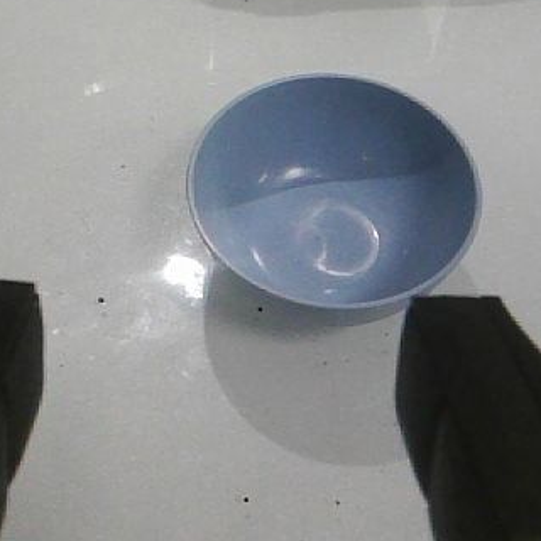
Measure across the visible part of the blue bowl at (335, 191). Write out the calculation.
Actual size ≈ 13.2 cm
Edge pixels: (188, 191), (477, 191)
Size in the image = 477 - 188 = 289 px
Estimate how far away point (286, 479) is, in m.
0.351
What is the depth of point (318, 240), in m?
0.420
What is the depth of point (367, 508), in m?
0.344
